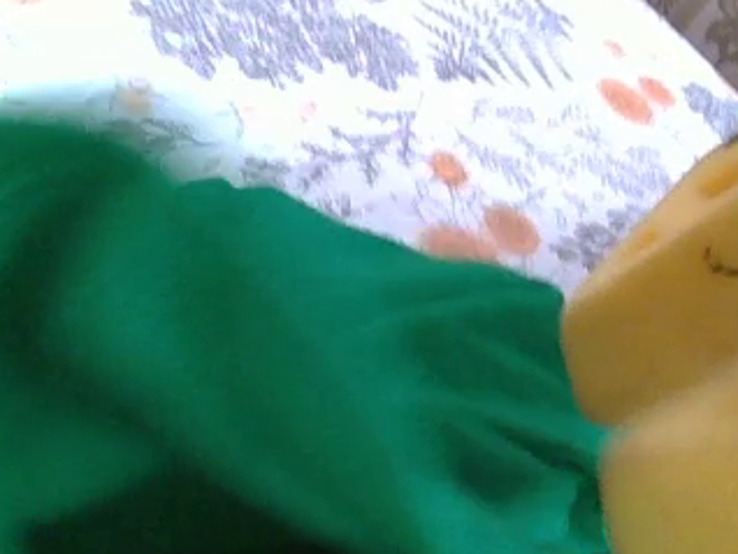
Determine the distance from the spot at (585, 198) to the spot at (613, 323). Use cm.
34.9
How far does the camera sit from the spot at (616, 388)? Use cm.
10.4
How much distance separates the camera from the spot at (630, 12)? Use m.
0.614
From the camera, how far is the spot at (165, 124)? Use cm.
34.0
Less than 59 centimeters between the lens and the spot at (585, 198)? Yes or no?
yes
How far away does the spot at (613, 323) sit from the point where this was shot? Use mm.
103
